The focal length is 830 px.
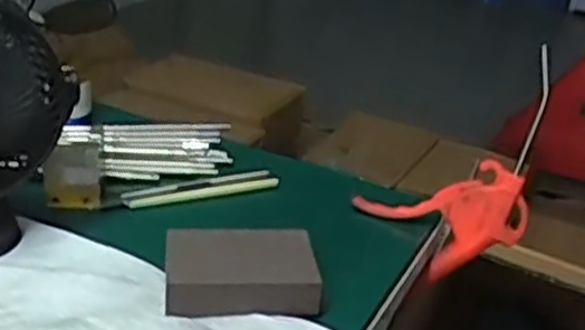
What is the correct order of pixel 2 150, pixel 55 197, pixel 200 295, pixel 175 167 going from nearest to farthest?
pixel 200 295 → pixel 2 150 → pixel 55 197 → pixel 175 167

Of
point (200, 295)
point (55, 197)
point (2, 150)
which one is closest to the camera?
point (200, 295)

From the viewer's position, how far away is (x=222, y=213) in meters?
0.655

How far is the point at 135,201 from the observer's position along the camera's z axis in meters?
0.653

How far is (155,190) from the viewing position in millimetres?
665

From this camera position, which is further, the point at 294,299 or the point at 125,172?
the point at 125,172

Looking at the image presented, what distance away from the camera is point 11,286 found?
1.738ft

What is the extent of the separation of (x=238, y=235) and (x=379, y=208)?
135mm

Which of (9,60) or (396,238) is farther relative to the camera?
(396,238)

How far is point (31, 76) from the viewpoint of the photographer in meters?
0.548

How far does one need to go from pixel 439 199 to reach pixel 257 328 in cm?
18.4

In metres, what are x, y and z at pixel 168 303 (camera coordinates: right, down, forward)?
(-0.078, 0.087, 0.516)

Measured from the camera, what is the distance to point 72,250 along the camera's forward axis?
0.579 metres

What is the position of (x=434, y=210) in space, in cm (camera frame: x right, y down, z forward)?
(10.5, 3.4, 61.9)

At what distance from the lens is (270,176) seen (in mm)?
692

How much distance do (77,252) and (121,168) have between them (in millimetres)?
131

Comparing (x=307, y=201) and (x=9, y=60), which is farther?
(x=307, y=201)

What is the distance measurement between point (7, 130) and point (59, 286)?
11.7cm

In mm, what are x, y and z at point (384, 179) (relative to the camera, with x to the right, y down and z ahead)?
(164, 26, 1495)

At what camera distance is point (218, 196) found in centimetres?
65.9

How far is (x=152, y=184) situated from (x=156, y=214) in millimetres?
49

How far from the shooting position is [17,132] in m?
0.563

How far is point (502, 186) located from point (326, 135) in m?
1.036
